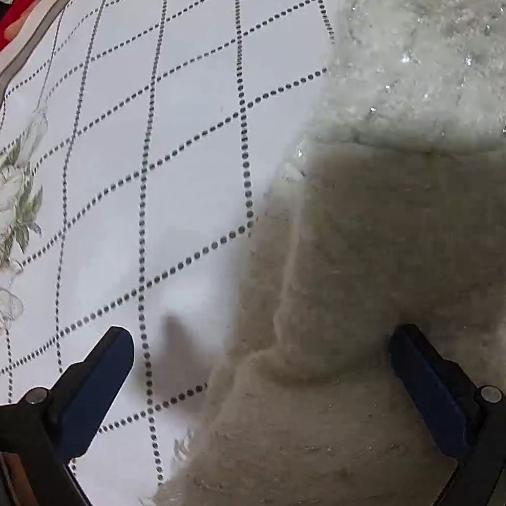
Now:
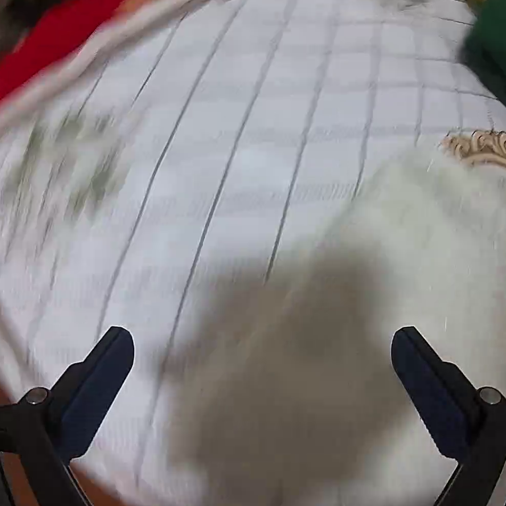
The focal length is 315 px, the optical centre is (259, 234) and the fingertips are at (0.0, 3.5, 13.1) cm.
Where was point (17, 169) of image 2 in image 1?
out of view
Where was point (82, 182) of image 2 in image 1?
[8, 221]
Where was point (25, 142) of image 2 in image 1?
out of view
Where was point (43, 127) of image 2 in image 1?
out of view
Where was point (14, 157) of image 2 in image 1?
out of view
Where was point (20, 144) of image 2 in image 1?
out of view
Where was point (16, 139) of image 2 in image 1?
out of view
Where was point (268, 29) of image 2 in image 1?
out of view
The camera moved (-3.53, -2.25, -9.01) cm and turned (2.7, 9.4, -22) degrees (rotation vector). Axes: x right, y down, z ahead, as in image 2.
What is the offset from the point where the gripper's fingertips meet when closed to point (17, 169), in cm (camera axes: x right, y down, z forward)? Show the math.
In image 1: out of view, so can't triangulate
Depth: about 21.2 cm
Right of the camera: about -21.2 cm
Down from the camera: about -5.7 cm
Offset = (right, down, depth) - fingertips = (-21.2, -5.7, 21.2) - (0.0, 3.5, 13.1) = (-21.2, -9.2, 8.1) cm
Between the fingers? no
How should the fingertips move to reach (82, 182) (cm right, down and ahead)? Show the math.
In image 1: (8, 221)
Lens distortion: too large to triangulate
Depth: about 21.7 cm
Right of the camera: about -13.9 cm
Down from the camera: about -4.1 cm
Offset = (right, down, depth) - fingertips = (-13.9, -4.1, 21.7) - (0.0, 3.5, 13.1) = (-13.9, -7.6, 8.6) cm
Between the fingers? no
